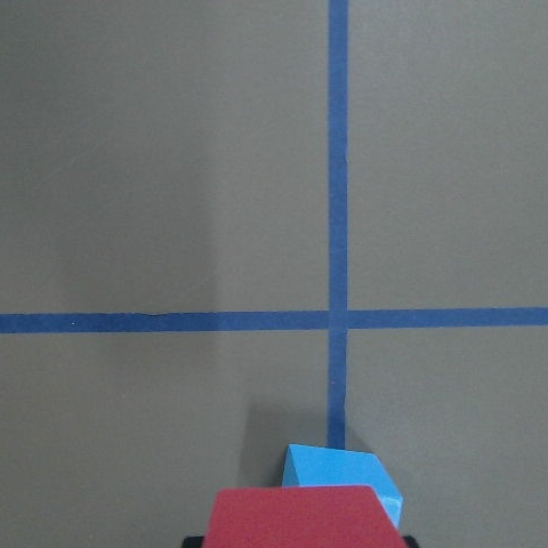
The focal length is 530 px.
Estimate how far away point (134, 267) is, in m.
0.271
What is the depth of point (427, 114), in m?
0.272
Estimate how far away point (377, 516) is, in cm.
14.6
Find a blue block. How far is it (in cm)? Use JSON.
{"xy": [311, 467], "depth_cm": 25.7}
